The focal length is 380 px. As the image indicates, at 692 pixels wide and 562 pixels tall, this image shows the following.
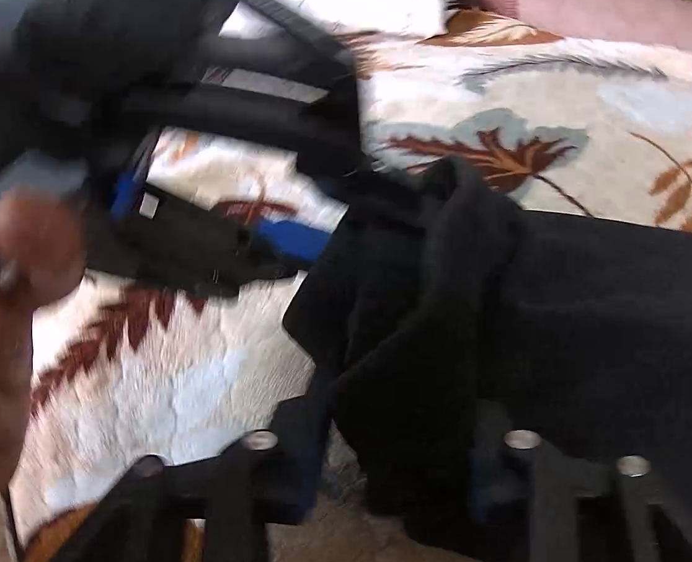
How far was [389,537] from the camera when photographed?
98mm

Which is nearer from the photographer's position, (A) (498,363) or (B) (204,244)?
(A) (498,363)

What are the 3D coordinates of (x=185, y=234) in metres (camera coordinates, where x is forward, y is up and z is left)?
(0.126, 0.016, 0.057)

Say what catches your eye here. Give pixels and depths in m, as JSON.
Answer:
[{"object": "pants", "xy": [656, 315], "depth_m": 0.095}]

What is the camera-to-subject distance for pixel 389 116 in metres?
0.256

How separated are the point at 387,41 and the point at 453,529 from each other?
43.5 cm

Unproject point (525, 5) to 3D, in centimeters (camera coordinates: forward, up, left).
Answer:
(34.0, 34.1, -21.1)

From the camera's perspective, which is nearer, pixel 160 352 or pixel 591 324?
pixel 591 324

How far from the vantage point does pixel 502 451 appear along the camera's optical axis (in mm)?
73

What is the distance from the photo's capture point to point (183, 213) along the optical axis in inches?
4.99

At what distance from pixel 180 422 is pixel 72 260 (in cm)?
8.1

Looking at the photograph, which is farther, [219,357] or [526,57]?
[526,57]

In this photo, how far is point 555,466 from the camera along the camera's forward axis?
0.211 feet

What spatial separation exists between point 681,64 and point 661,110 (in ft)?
0.534

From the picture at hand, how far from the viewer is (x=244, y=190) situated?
22.7 centimetres

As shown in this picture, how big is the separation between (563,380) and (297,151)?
10.1 cm

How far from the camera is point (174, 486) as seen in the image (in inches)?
2.66

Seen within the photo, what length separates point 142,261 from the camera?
5.05 inches
